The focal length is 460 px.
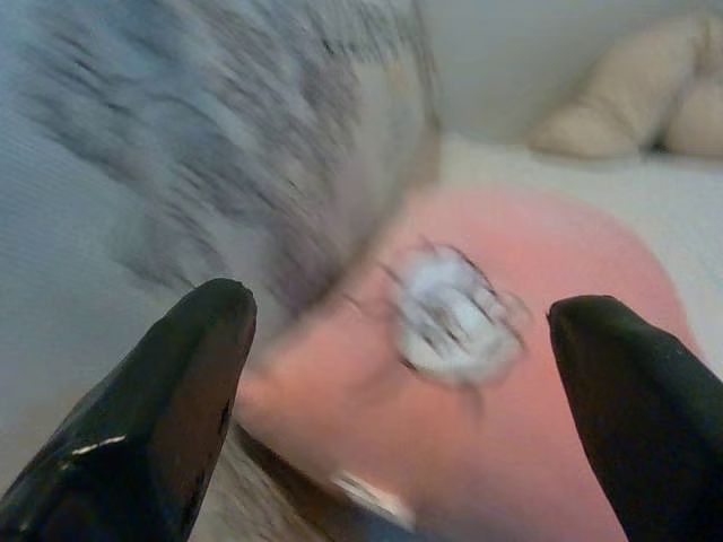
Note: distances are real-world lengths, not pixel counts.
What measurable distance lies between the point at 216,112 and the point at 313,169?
10.1 centimetres

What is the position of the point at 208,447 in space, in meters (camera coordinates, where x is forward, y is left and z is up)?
(0.076, 0.026, -0.029)

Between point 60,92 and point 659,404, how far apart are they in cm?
14.4

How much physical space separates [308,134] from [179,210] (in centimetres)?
13.1

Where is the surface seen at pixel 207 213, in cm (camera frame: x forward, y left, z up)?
(16.7, 5.8, 2.2)

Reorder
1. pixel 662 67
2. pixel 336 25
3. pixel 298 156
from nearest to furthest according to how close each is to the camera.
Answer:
pixel 298 156 < pixel 336 25 < pixel 662 67

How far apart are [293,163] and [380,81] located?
0.29 metres

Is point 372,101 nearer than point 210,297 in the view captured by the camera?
No

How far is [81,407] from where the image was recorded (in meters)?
0.06

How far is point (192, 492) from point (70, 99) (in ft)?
0.34

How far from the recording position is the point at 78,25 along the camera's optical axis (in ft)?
0.40

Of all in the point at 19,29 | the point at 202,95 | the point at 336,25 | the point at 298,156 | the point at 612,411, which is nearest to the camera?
the point at 612,411

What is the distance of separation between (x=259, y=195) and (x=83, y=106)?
8.9cm

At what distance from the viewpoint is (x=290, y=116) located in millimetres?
241

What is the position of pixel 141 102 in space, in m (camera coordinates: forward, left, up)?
(0.139, 0.068, 0.052)

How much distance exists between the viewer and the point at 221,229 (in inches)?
6.94

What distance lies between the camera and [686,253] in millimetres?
625

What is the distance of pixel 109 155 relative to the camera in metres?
0.13

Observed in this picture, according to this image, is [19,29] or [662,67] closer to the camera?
[19,29]

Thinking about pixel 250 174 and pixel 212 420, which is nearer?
pixel 212 420

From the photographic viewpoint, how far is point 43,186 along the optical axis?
0.11 m

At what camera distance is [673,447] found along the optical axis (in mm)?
63

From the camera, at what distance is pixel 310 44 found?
0.913ft
